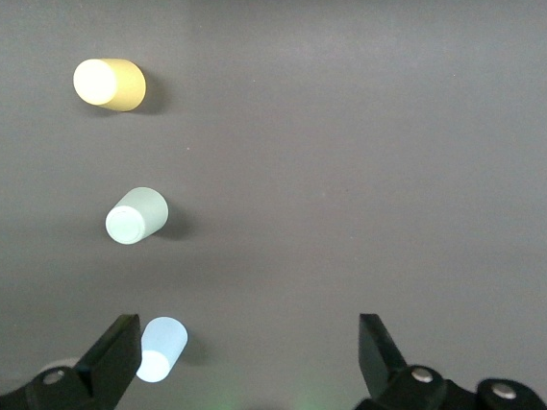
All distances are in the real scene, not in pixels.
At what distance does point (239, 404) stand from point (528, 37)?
76.7 cm

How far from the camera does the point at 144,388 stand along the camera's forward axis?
68.5 centimetres

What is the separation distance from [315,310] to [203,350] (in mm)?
214

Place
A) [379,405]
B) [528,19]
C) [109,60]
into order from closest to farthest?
[379,405] < [109,60] < [528,19]

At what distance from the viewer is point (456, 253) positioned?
62.0 cm

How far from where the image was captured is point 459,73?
54.5 centimetres

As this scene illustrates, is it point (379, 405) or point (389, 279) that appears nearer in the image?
point (379, 405)

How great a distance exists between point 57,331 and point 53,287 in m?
0.086

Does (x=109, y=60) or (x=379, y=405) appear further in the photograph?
(x=109, y=60)

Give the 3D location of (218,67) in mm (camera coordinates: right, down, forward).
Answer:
(-81, -202, 540)

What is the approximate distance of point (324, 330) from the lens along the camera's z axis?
65.6cm

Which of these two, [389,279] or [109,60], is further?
[389,279]

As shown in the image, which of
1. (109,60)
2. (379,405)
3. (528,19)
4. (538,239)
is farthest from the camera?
(538,239)

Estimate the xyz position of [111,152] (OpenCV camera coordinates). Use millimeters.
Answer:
(-253, -82, 571)

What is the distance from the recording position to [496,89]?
55.2cm

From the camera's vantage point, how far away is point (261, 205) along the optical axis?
1.952 ft

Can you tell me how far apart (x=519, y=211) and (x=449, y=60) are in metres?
0.269

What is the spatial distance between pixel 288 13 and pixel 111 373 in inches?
20.51

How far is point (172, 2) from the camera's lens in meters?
0.515

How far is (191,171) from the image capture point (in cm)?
58.0

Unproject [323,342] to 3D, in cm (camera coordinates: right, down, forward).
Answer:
(8.8, 24.2, 66.2)

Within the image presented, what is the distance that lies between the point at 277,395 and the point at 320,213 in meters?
0.356

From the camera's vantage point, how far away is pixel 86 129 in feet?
1.842
